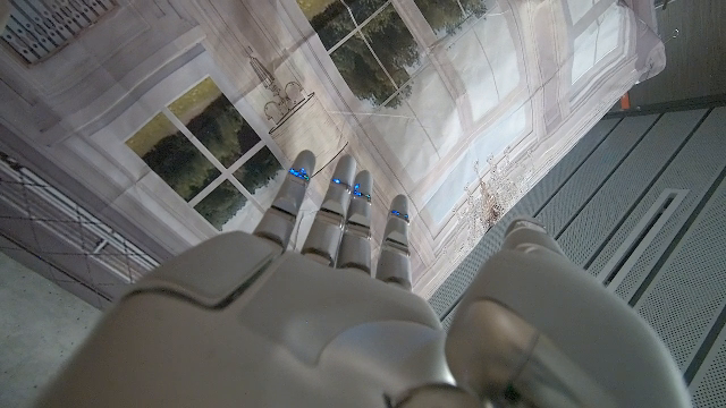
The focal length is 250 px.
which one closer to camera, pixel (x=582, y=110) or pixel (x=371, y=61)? pixel (x=371, y=61)
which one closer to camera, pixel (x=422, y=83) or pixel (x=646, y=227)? pixel (x=422, y=83)
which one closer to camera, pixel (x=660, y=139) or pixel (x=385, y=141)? pixel (x=385, y=141)
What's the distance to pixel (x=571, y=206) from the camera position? 150.7 cm
